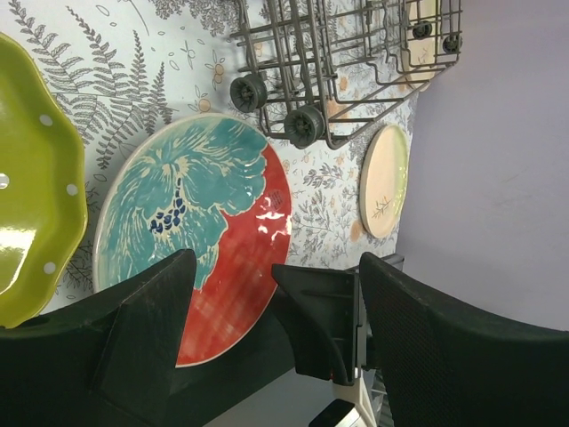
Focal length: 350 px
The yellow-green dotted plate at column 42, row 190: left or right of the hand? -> Left.
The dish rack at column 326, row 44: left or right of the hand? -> Right.
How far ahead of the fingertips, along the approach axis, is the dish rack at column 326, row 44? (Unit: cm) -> Approximately 35.3 centimeters.
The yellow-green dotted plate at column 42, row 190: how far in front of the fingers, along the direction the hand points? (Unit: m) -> Approximately 0.060 meters.
